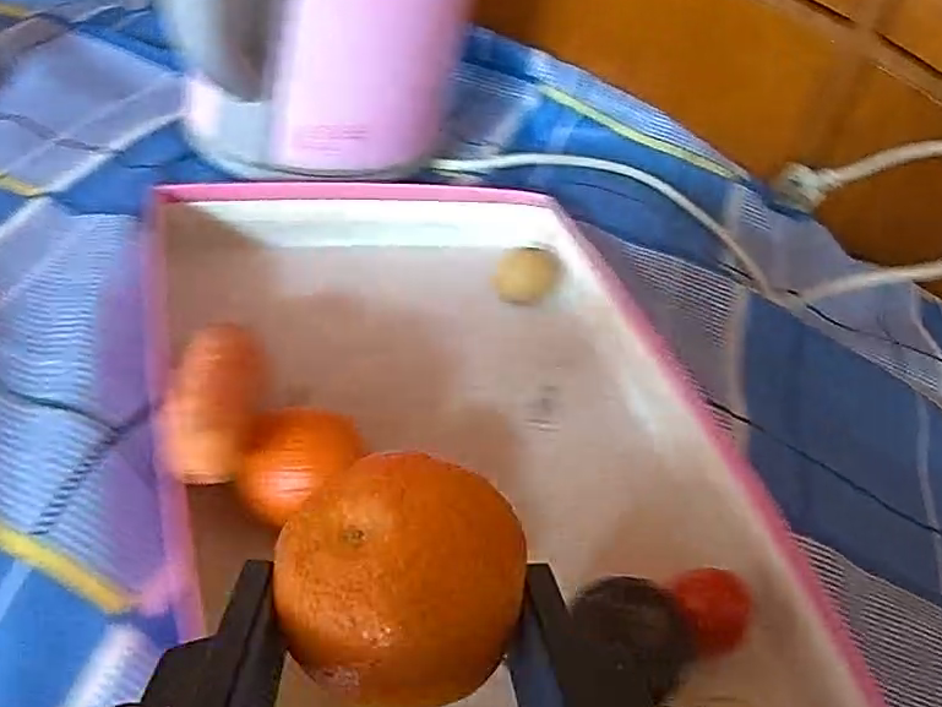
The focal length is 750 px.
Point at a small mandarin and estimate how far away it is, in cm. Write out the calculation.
Location: (300, 463)
Edges: (239, 499), (335, 413)
Apparent span = sqrt((335 - 239)^2 + (499 - 413)^2) = 129 px
True span ≈ 3.6 cm
Distance = focal length * true span / apparent span = 750 * 3.6 / 129 = 20.9 cm
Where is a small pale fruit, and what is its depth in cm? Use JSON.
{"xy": [527, 273], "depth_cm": 32.0}
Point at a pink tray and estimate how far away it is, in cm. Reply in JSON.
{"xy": [695, 414], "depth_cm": 26.5}
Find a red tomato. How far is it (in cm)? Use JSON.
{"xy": [713, 610], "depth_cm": 20.7}
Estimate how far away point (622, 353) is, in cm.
30.2
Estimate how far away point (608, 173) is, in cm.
45.6
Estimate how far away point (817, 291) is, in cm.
42.8
